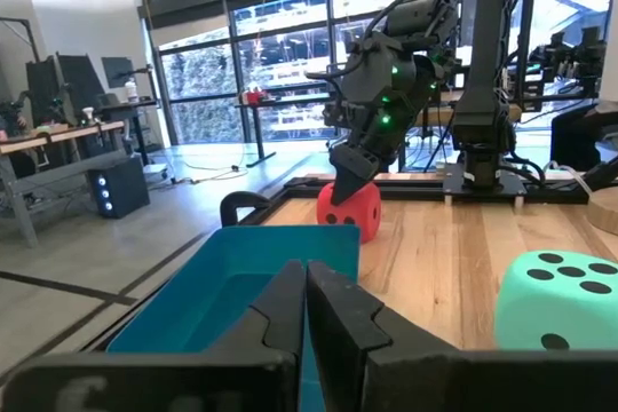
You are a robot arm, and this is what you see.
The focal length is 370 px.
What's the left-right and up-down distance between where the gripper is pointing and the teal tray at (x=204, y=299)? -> 0.092 m left; 0.191 m down
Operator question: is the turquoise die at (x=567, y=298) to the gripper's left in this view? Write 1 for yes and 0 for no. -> 0
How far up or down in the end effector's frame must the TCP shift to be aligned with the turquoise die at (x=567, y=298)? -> 0.092 m down
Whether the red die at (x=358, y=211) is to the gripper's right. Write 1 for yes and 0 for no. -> 1
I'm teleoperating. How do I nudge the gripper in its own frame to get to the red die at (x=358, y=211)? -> 0.111 m right; 0.130 m down; 0.407 m forward
